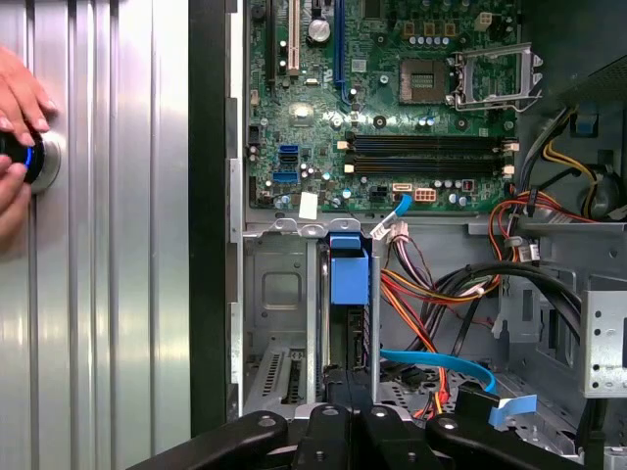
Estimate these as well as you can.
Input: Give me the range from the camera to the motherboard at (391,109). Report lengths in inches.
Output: 13.9 inches
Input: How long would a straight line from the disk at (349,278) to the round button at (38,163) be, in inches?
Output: 12.5 inches
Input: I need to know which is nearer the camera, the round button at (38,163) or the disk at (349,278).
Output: the disk
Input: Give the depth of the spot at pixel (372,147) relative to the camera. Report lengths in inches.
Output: 13.7 inches
